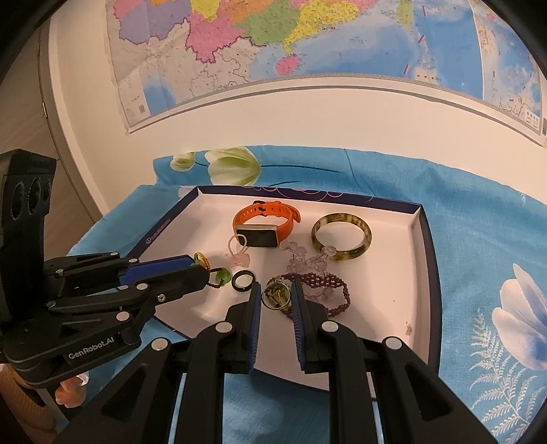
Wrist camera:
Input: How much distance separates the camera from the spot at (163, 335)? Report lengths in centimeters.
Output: About 15.6 cm.
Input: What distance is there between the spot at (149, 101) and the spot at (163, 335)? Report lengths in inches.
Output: About 19.4 in.
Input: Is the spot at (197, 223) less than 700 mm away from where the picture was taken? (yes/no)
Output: Yes.
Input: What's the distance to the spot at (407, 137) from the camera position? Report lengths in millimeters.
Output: About 220 mm.
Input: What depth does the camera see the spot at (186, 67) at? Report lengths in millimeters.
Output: About 269 mm.
